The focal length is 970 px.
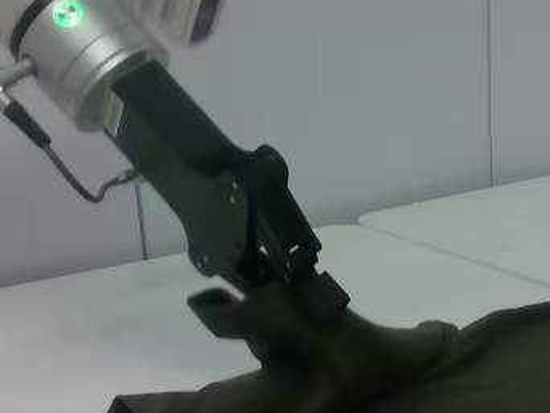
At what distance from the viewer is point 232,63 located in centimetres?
87.1

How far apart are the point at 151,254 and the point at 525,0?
47.0 centimetres

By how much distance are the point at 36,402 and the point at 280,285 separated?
17.0 centimetres

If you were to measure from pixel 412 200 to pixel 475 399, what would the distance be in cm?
50.4

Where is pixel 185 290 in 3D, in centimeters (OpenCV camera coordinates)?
(-6.8, 6.4, 74.9)

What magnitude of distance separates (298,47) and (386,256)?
0.740 ft

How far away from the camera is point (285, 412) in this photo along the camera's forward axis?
1.606 ft

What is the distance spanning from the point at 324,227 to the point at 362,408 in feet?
1.371

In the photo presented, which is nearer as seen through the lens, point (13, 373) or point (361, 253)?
point (13, 373)

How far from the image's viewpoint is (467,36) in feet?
3.228

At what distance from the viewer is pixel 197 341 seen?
0.637 metres

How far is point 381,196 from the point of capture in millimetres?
975

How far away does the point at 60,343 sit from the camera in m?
0.656

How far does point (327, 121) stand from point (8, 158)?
296 millimetres

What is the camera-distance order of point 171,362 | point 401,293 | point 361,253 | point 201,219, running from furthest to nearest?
point 361,253 → point 401,293 → point 171,362 → point 201,219

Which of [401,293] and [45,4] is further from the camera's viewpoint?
[401,293]

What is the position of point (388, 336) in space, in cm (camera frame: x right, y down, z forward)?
(6.2, 7.1, 52.6)

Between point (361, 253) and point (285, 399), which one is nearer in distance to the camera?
point (285, 399)

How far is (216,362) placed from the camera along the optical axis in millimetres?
595

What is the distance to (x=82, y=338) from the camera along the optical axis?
25.96 inches

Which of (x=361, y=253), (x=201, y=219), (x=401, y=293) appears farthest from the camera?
(x=361, y=253)

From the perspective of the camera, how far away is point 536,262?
74.4 centimetres

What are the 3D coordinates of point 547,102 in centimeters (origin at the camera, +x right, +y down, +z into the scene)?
(29.6, -11.4, 104.9)
